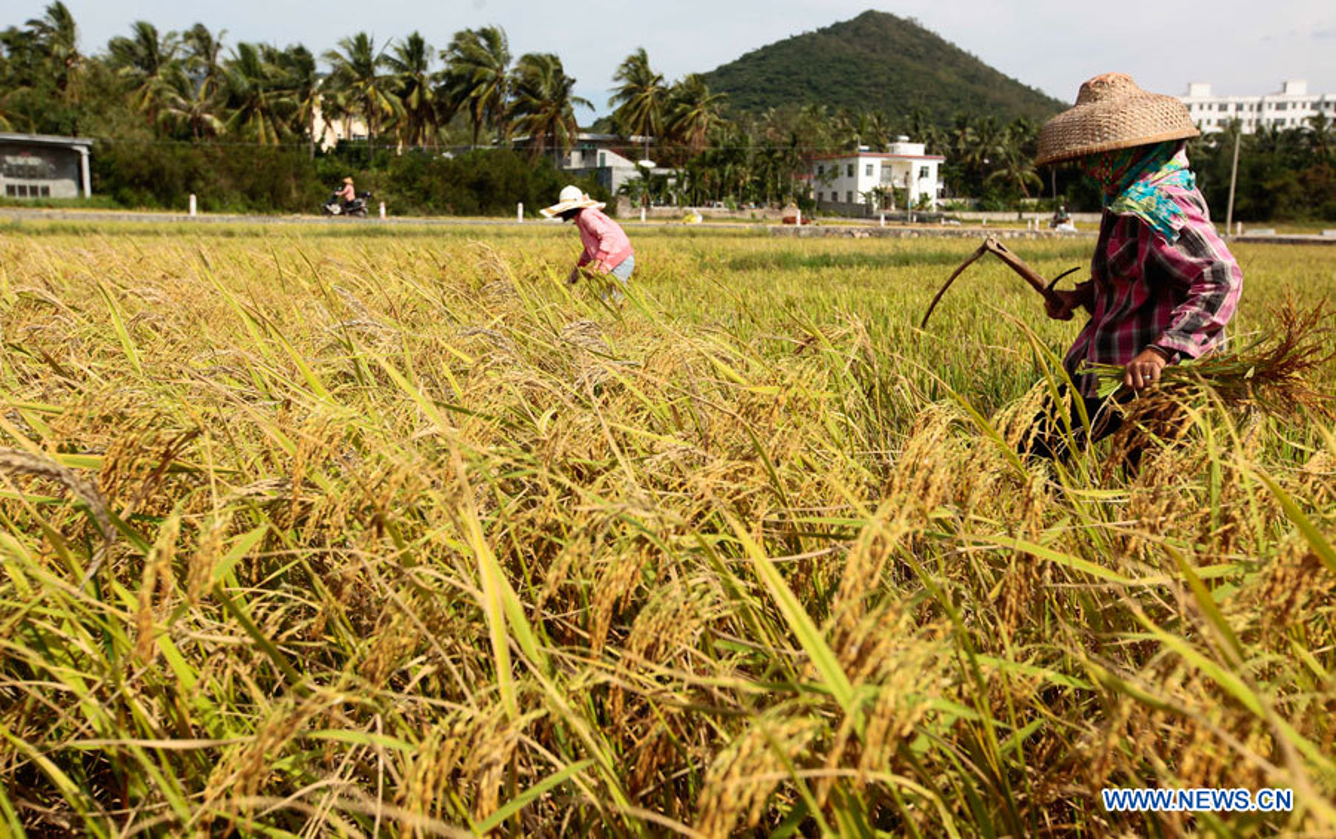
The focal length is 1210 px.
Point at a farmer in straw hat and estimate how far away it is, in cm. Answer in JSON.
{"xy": [1137, 248], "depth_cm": 315.9}
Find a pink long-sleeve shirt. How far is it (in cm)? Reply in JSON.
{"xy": [1157, 290], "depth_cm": 319.1}
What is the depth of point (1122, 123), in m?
3.103
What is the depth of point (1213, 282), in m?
2.998
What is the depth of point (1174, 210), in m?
3.052
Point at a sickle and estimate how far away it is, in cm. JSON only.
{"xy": [1010, 263], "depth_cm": 332.2}
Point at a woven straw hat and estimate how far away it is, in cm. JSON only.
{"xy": [1112, 121], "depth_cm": 312.0}
